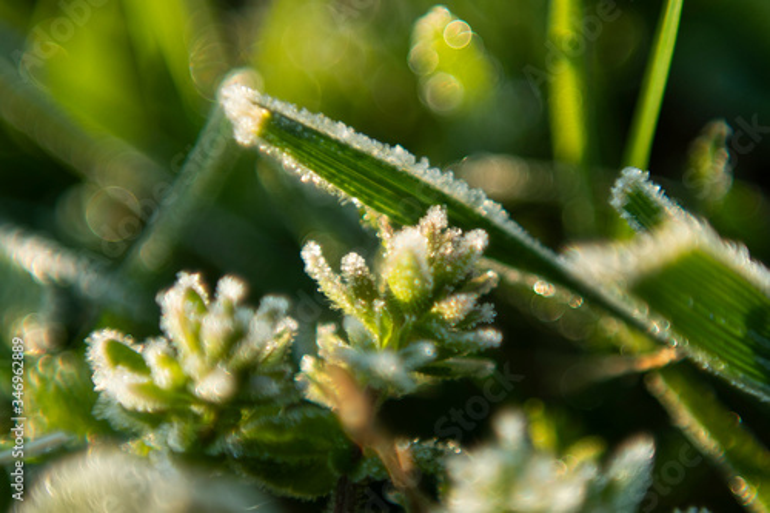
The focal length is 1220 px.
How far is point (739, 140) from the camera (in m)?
0.15
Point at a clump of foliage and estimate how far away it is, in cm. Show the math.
Position in the image: (405, 310)
Opposite edges: (302, 378), (485, 245)
Size in the image = sqrt((485 - 302)^2 + (378 - 245)^2) = 226 px
Physical size: about 1.7 cm
Distance from the camera = focal length * physical size / size in the image = 1220 * 1.7 / 226 = 9.2 cm
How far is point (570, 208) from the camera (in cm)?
14.0
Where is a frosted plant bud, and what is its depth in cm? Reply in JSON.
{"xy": [185, 319], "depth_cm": 9.2}
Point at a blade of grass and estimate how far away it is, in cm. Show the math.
Position in the image: (396, 185)
Opposite edges: (220, 96), (667, 339)
Size in the image = sqrt((667 - 220)^2 + (339 - 96)^2) = 509 px
Physical size: about 4.2 cm
Distance from the camera = focal length * physical size / size in the image = 1220 * 4.2 / 509 = 10.1 cm
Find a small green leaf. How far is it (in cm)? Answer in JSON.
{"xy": [288, 433], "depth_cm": 9.6}
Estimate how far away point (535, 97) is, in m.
0.15
